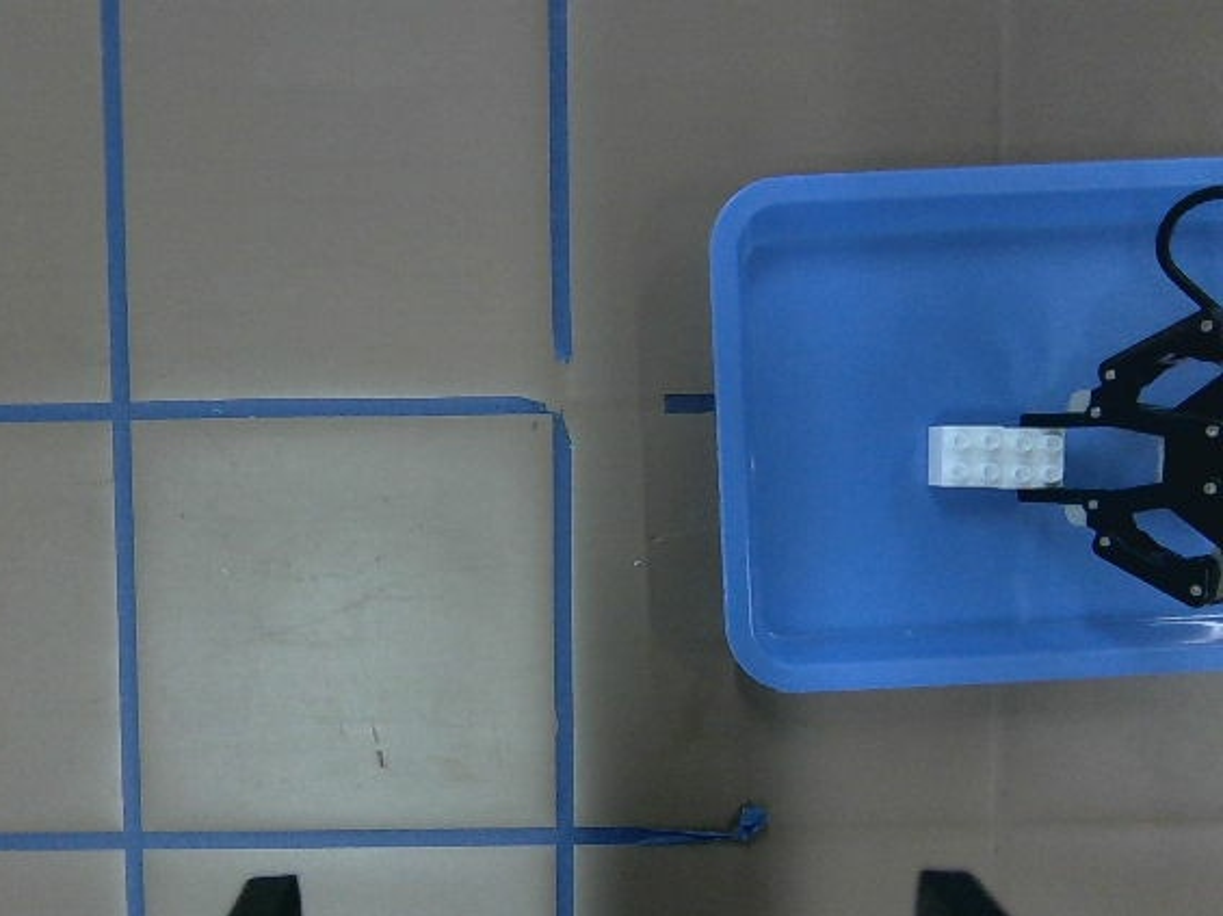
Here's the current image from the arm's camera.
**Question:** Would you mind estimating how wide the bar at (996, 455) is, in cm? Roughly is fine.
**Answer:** About 3 cm

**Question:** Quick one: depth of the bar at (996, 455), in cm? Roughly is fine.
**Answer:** About 53 cm

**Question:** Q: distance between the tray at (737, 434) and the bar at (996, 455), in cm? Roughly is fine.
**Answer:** About 14 cm

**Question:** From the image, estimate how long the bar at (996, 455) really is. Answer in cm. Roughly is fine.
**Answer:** About 7 cm

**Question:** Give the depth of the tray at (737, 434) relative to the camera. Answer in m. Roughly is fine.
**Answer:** About 0.52 m

